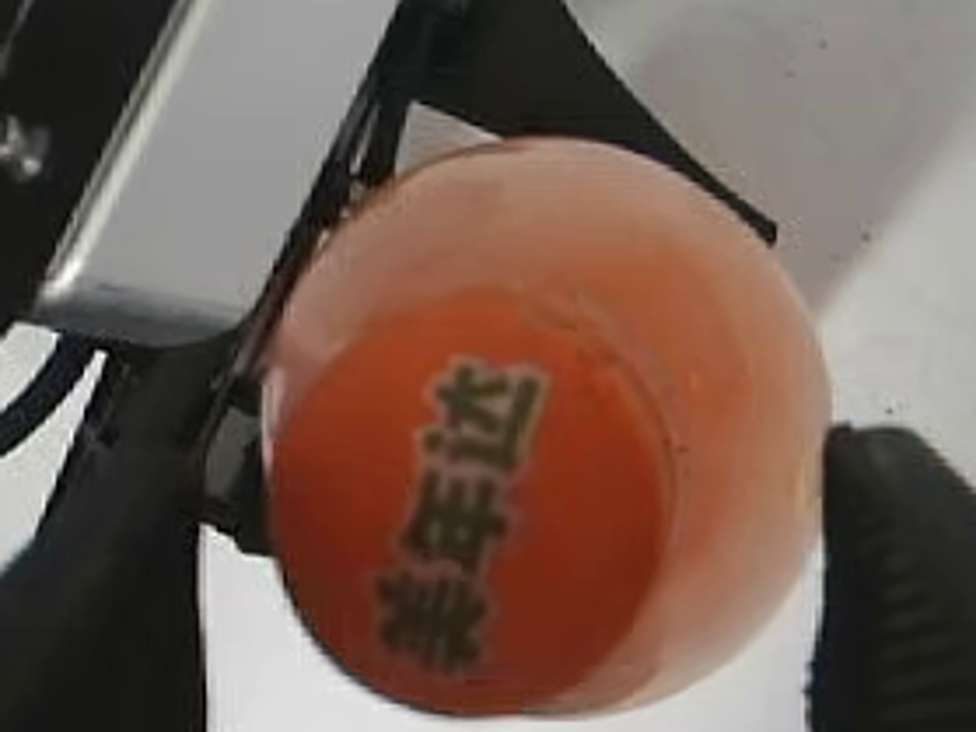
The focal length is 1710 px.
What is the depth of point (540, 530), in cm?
11.7
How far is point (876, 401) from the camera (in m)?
0.360
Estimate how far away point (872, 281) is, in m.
0.360
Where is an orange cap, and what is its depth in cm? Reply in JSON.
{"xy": [470, 467], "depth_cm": 11.8}
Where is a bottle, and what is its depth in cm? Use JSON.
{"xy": [547, 397], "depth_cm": 11.8}
